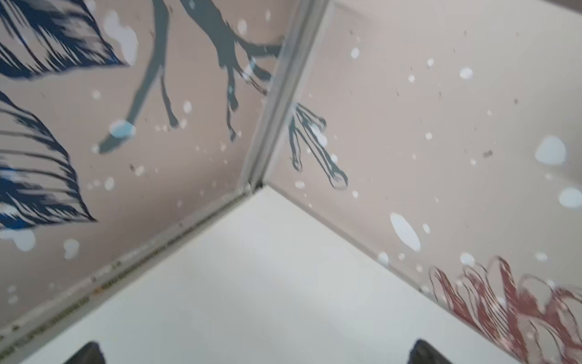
In this photo, of the point at x=203, y=305 and the point at x=318, y=199, the more distant one is the point at x=318, y=199.
The distance from the camera to the point at x=443, y=103 is 45.0 centimetres.
distance from the point at x=203, y=305 to the point at x=318, y=199 is roughly 29.7 centimetres
Looking at the point at x=35, y=134 and the point at x=165, y=233, what sits nearer the lens is the point at x=35, y=134.
From the viewpoint of this photo, the point at x=283, y=349 is 33.1 centimetres away.
